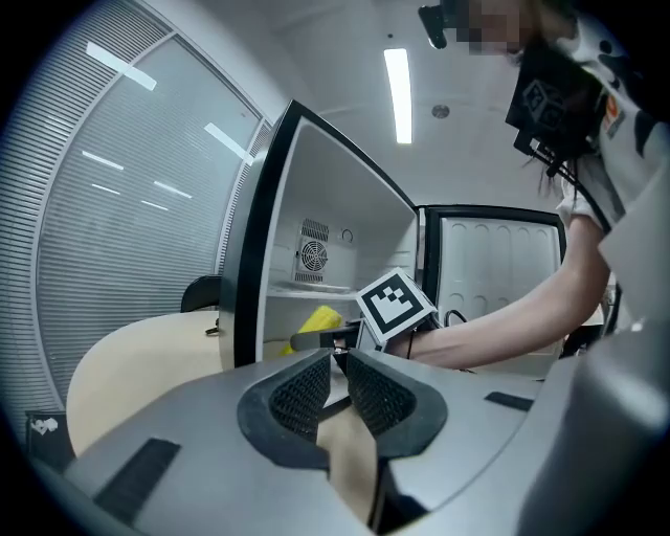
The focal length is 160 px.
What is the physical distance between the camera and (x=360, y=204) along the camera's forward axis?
0.374m

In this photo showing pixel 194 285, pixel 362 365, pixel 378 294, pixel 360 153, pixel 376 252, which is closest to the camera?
pixel 362 365

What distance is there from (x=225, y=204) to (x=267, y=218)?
1152 mm

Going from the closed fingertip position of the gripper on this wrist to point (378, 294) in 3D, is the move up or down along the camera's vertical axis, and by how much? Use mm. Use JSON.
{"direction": "up", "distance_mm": 23}

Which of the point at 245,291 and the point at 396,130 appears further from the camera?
the point at 396,130

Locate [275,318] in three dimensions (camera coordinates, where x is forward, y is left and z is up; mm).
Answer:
(348, 142, -119)

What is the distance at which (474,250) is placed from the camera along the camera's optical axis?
30.7 cm

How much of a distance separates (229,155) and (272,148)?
125.0 cm

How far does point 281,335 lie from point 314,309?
0.368 feet

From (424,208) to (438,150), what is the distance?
2.929m

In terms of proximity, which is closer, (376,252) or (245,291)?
(245,291)

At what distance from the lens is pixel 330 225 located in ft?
1.479

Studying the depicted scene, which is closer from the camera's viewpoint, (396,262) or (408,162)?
(396,262)

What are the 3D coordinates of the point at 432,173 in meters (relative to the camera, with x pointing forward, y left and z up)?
(2.211, -1.639, 1.617)

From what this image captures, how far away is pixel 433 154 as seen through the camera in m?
2.140

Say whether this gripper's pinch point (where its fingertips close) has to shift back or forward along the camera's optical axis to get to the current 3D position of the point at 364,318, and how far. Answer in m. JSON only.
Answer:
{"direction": "forward", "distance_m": 0.062}

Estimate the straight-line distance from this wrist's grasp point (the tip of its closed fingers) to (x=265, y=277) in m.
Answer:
0.094

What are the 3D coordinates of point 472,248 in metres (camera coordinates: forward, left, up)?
(0.311, -0.328, 0.047)

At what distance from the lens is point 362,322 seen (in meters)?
0.171

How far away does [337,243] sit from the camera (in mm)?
471

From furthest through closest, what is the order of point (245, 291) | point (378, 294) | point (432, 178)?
point (432, 178)
point (378, 294)
point (245, 291)

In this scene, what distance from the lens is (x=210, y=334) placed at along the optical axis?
1.422 feet

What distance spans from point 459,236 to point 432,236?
6.7 centimetres

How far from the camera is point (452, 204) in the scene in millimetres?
336

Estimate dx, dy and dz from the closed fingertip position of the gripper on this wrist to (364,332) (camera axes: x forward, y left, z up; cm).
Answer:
(5.8, -2.4, -1.9)

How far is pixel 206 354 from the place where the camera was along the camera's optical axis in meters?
0.319

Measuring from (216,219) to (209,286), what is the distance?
52.1 cm
